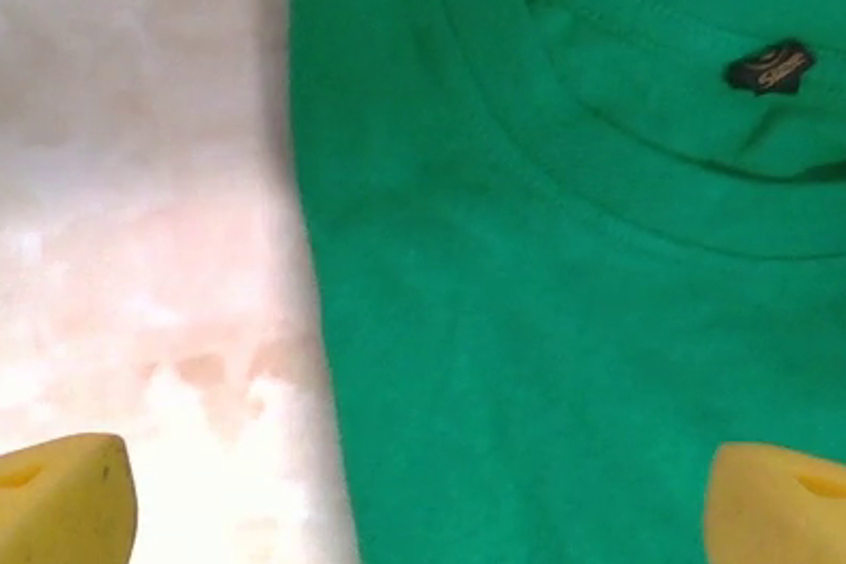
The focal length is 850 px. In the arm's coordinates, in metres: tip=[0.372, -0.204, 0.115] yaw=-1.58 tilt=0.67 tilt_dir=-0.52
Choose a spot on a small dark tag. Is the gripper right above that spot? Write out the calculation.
Small dark tag: at (776, 69)
Going straight down, the gripper lands at: (255, 376)
Offset right in the image ≈ 0.114 m
Offset up in the image ≈ 0.071 m
Image right, in the arm's axes = (cos(yaw), sin(yaw)) = (cos(-1.58), sin(-1.58)) = (-0.009, -1.000)
Image up, in the arm's axes = (-sin(yaw), cos(yaw)) = (1.000, -0.009)
Move = offset right × image right + offset up × image up = 0.114 × (-0.009, -1.000) + 0.071 × (1.000, -0.009) = (0.070, -0.115) m
Goal = tip + move = (0.372, -0.204) + (0.070, -0.115) = (0.442, -0.319) m
Distance to move = √(0.070² + (-0.115)²) = 0.135 m
Lined up (within 0.02 m)? 0.135 ≥ 0.02, so no
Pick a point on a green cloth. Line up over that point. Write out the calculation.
Green cloth: at (603, 261)
Going straight down, the gripper lands at: (255, 376)
Offset right in the image ≈ 0.078 m
Offset up in the image ≈ 0.026 m
Image right, in the arm's axes = (cos(yaw), sin(yaw)) = (cos(-1.58), sin(-1.58)) = (-0.009, -1.000)
Image up, in the arm's axes = (-sin(yaw), cos(yaw)) = (1.000, -0.009)
Move = offset right × image right + offset up × image up = 0.078 × (-0.009, -1.000) + 0.026 × (1.000, -0.009) = (0.025, -0.078) m
Goal = tip + move = (0.372, -0.204) + (0.025, -0.078) = (0.397, -0.282) m
Distance to move = √(0.025² + (-0.078)²) = 0.082 m
Already lined up (within 0.02 m)? 0.082 ≥ 0.02, so no
